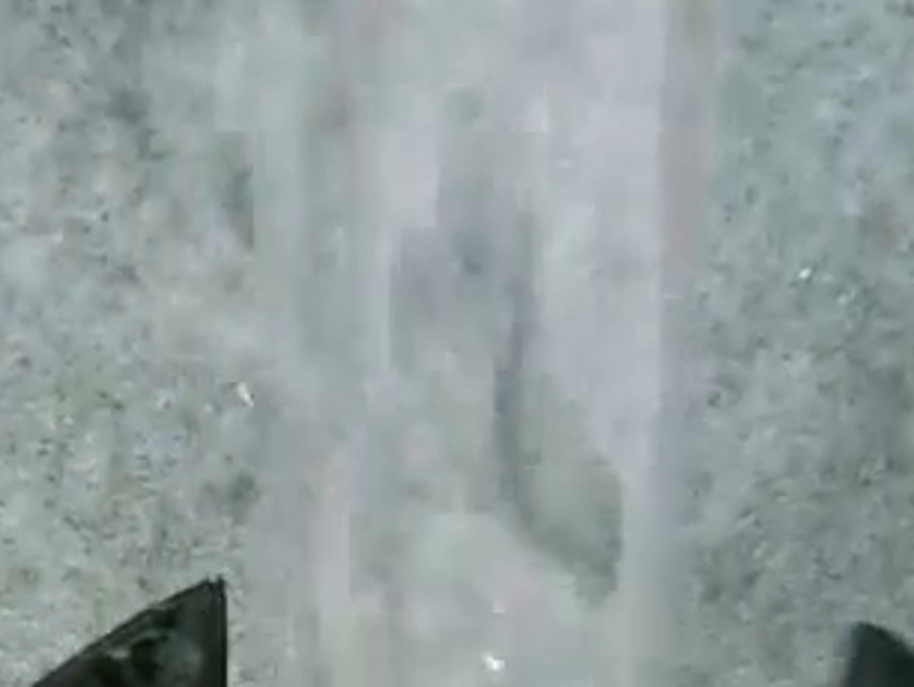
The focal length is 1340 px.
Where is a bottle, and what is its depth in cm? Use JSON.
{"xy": [485, 88], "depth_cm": 15.2}
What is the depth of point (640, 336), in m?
0.166
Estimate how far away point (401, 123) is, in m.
0.153
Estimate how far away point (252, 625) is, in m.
0.177
